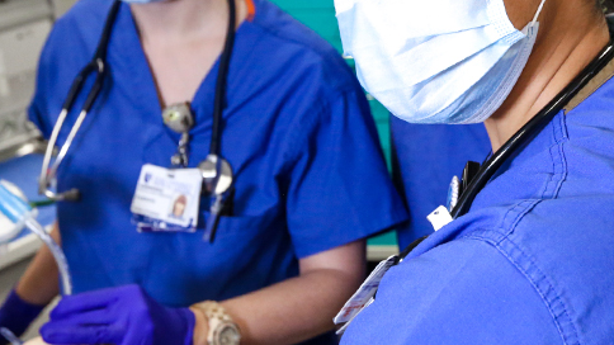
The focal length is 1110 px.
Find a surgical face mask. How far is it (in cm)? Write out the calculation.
Position in the image: (437, 34)
Edges: (340, 24), (530, 45)
Size in the image = √((530 − 340)² + (45 − 24)²) = 191 px
True size ≈ 14.4 cm
Depth = focal length × true size ÷ size in the image = 1110 × 14.4 ÷ 191 = 83.7 cm
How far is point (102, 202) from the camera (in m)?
1.172
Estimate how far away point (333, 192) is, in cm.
110.4
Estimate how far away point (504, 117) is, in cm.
85.9
